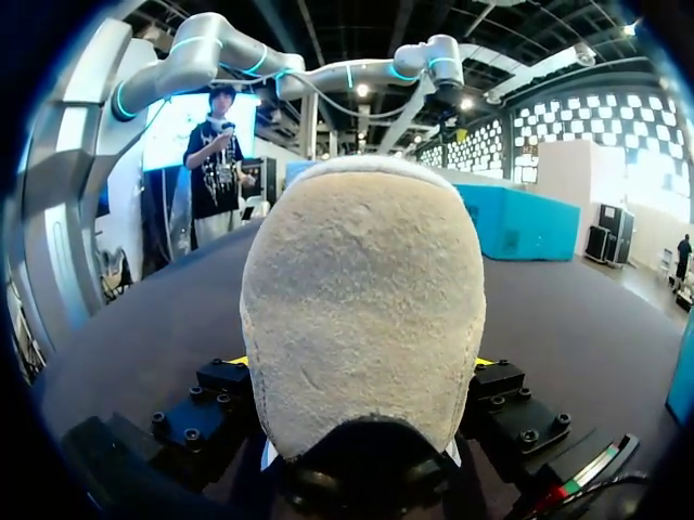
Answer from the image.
As seen in the photo, which lies farther from the camera: the spot at pixel 384,135 or the spot at pixel 280,278?
the spot at pixel 384,135
The spot at pixel 476,130 is how far from the camera? Report lengths in meters. No need to be exact.
5.6 meters
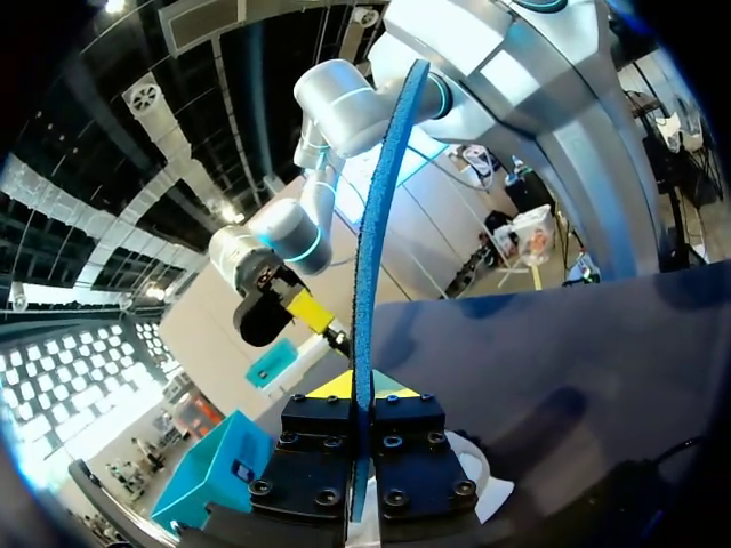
As seen in the photo, which lies farther from the camera: the spot at pixel 544,319 or the spot at pixel 537,273?
the spot at pixel 537,273
The spot at pixel 217,419 is how far from the camera? Report lengths in meters. No need to be exact.
3.0 meters
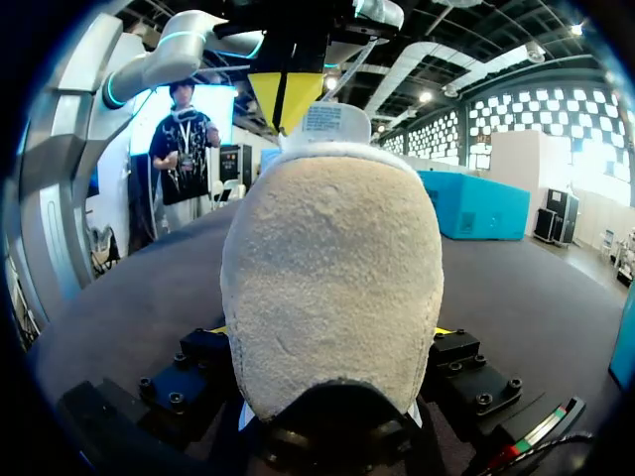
As seen in the photo, which lies farther from the camera: the spot at pixel 157,230 or the spot at pixel 400,112?
the spot at pixel 400,112
The spot at pixel 291,123 is how far from the camera? Report lengths in meters. No need to be exact.
0.1 meters
